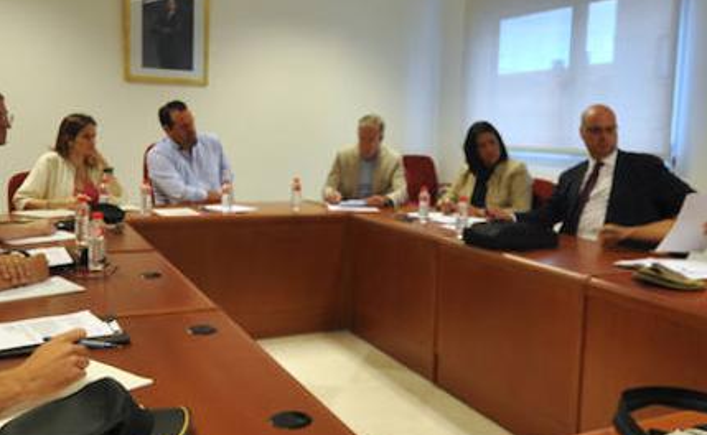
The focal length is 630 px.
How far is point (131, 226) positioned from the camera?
310cm

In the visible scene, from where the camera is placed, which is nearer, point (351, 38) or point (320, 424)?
point (320, 424)

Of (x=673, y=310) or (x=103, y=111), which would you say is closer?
(x=673, y=310)

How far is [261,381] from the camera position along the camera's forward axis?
123cm

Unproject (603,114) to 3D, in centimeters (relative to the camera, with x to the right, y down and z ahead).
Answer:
(114, -47, 299)

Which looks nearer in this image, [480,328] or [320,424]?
[320,424]

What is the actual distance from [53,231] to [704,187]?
3802 millimetres

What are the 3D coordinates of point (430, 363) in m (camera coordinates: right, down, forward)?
(0.36, 0.69, 3.07)

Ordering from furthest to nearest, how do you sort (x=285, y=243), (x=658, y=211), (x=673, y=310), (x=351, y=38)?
(x=351, y=38) > (x=285, y=243) > (x=658, y=211) > (x=673, y=310)

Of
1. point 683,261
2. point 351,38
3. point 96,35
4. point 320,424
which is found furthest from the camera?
point 351,38

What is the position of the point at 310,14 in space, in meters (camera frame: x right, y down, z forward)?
(-0.38, -1.77, 5.45)

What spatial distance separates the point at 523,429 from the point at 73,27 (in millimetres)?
4029

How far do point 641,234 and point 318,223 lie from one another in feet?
5.39

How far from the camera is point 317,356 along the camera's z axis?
3384 mm

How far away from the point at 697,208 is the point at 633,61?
2.39 m

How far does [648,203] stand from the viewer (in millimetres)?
2977

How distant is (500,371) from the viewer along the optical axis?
2.65 m

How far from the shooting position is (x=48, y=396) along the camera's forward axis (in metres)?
1.03

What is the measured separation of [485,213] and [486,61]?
2365 mm

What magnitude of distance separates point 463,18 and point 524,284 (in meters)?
3.96

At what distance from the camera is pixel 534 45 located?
5.12m

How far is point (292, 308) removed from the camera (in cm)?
364

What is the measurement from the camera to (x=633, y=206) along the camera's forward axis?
2980mm
